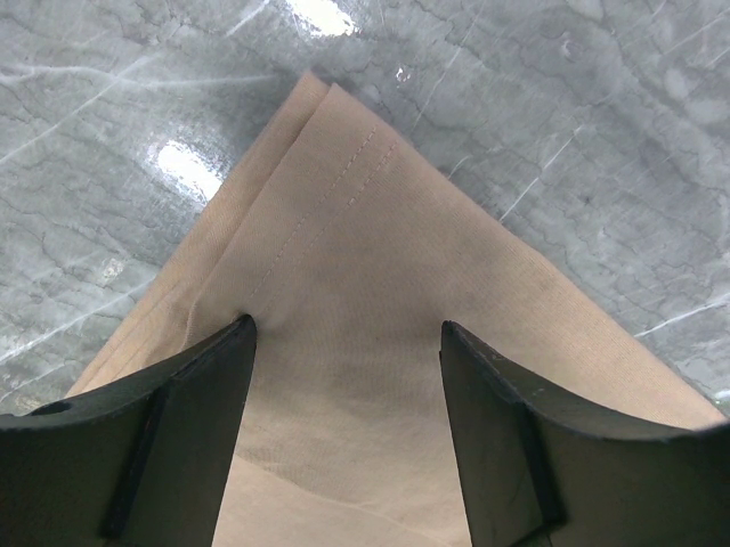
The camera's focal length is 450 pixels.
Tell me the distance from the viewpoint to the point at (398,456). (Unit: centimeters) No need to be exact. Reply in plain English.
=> Estimated at 18 centimeters.
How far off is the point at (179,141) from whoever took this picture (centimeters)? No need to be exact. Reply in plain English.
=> Estimated at 13 centimeters.
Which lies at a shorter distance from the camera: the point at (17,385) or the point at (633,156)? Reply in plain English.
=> The point at (633,156).
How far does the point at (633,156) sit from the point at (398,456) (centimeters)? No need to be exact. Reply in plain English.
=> About 14 centimeters apart.
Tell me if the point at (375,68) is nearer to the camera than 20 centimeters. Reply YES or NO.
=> YES
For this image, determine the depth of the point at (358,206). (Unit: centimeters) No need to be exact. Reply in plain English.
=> Maybe 14 centimeters.
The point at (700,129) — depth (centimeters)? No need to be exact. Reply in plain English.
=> It's about 13 centimeters away.
